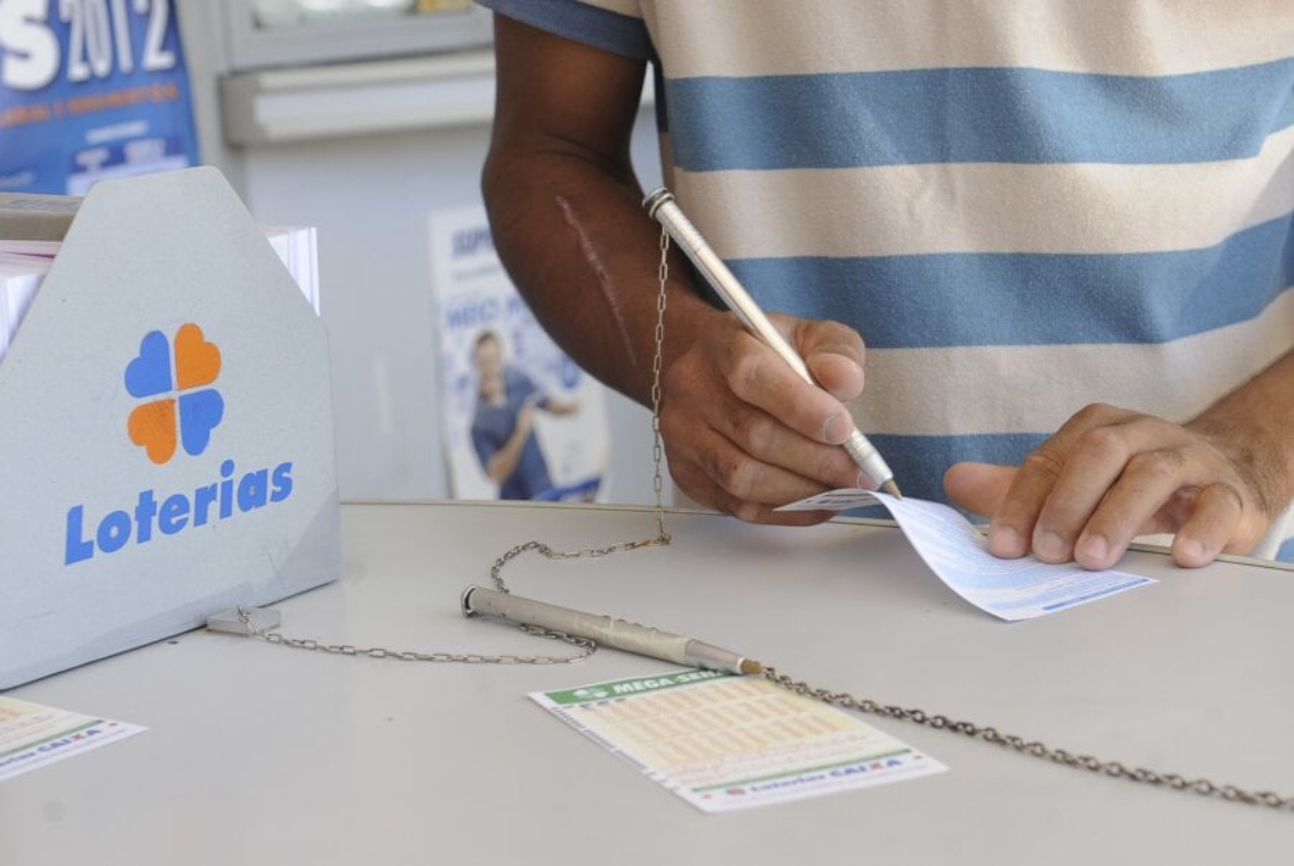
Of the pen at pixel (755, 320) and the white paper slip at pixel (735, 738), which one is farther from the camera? The pen
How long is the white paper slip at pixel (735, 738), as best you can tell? 13.8 centimetres
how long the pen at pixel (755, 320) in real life 15.8 centimetres
